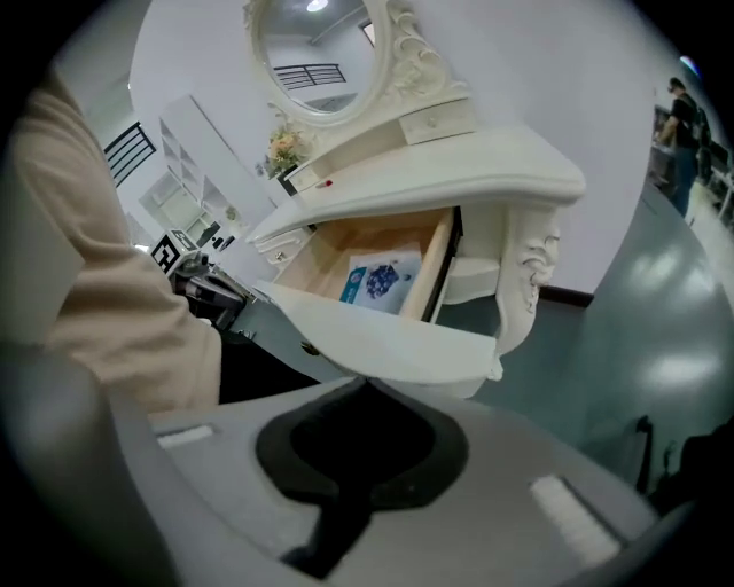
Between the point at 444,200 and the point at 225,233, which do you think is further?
the point at 225,233

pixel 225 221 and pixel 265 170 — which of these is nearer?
pixel 265 170

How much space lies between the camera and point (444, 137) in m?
0.30

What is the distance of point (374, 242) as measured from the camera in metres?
0.40

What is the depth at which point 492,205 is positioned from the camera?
0.17 m

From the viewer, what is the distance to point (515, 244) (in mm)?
186

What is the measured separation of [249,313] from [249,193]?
5.157ft

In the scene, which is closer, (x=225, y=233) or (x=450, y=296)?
(x=450, y=296)

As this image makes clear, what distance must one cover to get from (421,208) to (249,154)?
1282mm

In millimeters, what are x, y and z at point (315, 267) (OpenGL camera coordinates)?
(-132, 60, -413)

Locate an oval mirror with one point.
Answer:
(321, 52)

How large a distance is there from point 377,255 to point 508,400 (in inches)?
27.33

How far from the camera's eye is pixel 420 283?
0.17 m

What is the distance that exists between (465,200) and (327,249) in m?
0.35

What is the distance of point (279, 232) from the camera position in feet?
1.48

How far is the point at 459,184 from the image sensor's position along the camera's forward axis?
0.15 metres

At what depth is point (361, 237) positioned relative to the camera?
440 millimetres

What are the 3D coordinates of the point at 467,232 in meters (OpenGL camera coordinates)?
(0.146, 0.090, -0.233)
